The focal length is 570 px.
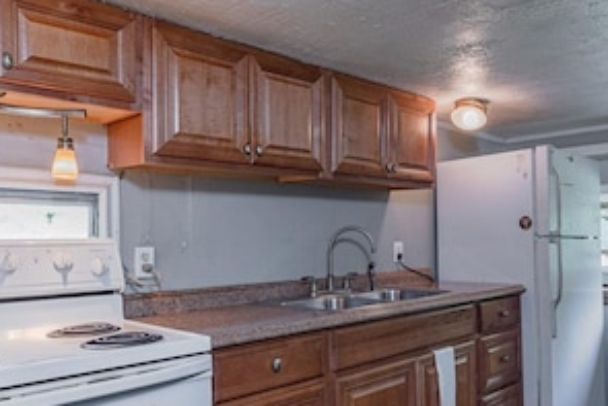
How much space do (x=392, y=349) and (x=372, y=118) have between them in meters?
1.09

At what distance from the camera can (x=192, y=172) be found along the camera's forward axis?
83.4 inches

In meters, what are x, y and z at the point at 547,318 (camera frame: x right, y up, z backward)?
(1.26, -0.59, -2.73)

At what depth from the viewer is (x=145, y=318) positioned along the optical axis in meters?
2.16

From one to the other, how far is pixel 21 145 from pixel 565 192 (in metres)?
2.45

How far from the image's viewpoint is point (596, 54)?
7.19 ft

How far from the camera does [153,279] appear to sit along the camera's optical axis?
223 cm

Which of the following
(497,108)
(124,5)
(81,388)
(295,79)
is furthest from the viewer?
(497,108)

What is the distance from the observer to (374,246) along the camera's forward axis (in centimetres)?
307

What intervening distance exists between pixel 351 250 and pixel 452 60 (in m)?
1.11

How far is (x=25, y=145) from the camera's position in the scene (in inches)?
78.7

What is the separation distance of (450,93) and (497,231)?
784 millimetres

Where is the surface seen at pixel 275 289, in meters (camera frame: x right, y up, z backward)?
(-0.11, -0.40, -2.60)

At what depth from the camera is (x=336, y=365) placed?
2.02 meters

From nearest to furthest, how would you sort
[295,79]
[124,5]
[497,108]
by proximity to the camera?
1. [124,5]
2. [295,79]
3. [497,108]

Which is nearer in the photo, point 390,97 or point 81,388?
point 81,388

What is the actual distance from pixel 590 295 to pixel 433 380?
1306 millimetres

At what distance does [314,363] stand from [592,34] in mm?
1558

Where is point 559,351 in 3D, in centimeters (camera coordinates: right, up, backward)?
(134, -77, -275)

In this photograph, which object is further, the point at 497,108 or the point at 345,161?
the point at 497,108

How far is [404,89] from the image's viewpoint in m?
2.81

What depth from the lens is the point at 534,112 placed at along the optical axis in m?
3.19

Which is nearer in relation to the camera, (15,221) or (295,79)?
(15,221)
